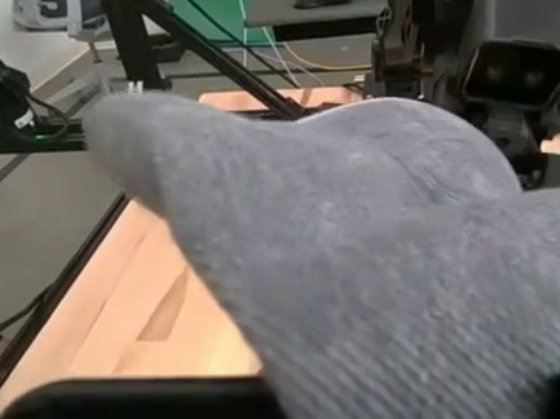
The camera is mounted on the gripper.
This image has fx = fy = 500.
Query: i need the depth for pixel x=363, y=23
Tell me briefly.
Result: From the viewpoint of this photo, pixel x=363, y=23 is 1044 mm away.
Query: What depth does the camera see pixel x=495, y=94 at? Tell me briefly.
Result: In this image, the depth of pixel x=495, y=94 is roughly 223 mm.
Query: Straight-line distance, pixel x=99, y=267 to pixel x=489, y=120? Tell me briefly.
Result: The actual distance between pixel x=99, y=267 and pixel x=489, y=120 is close to 481 mm.
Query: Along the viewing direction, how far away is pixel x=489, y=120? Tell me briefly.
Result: Pixel x=489, y=120 is at a depth of 234 mm.
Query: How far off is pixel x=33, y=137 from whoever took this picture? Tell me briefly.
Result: From the viewpoint of this photo, pixel x=33, y=137 is 854 mm away.
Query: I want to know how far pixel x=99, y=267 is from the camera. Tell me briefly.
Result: Pixel x=99, y=267 lies at roughly 595 mm from the camera.
